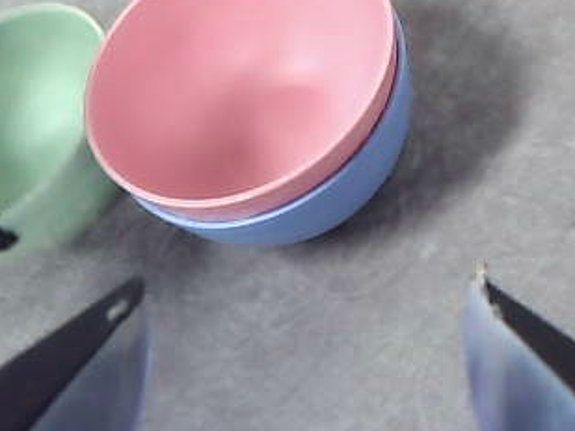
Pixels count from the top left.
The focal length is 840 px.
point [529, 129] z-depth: 15.6 inches
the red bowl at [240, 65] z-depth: 17.6 inches
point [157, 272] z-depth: 17.6 inches
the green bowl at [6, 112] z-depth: 19.5 inches
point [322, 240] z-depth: 16.3 inches
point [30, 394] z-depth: 3.7 inches
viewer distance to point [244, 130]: 17.6 inches
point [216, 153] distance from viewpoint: 17.3 inches
